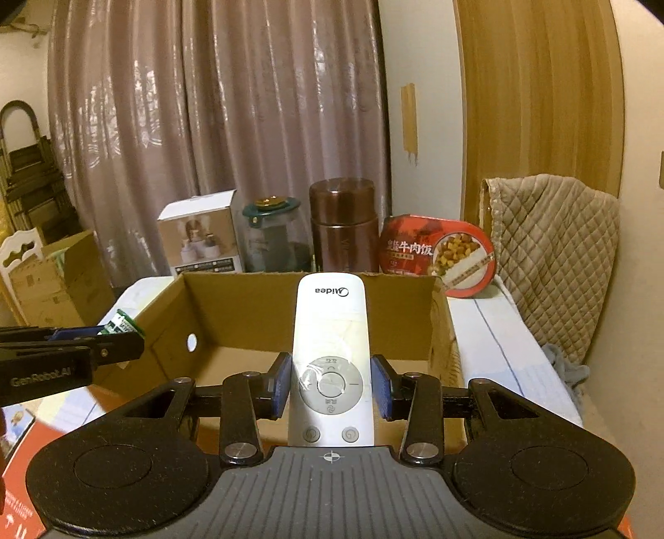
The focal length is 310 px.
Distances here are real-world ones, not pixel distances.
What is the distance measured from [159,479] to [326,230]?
46.3 cm

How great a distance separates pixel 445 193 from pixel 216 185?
1025 millimetres

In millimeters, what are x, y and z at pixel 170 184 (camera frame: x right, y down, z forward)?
(-798, -506, 1318)

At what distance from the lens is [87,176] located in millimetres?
1248

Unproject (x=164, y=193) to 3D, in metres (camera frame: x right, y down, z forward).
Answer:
(-0.846, -0.467, 1.341)

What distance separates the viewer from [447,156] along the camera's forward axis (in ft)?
1.994

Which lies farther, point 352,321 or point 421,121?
point 421,121

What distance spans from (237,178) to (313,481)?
4.658ft

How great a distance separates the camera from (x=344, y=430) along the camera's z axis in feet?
0.387

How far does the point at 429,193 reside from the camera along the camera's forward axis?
78.4cm

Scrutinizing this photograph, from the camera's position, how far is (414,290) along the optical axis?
0.336 m

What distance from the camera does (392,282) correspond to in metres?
0.338

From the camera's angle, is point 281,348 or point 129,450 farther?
point 281,348

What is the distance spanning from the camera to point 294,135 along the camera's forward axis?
48.55 inches

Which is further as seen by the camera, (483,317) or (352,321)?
(483,317)

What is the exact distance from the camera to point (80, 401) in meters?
0.334

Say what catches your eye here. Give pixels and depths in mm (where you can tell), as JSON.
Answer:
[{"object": "jar", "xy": [123, 324]}, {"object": "white Midea remote control", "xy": [331, 332], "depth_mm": 147}, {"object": "red table cover", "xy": [25, 456]}]

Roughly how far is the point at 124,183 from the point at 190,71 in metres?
0.670
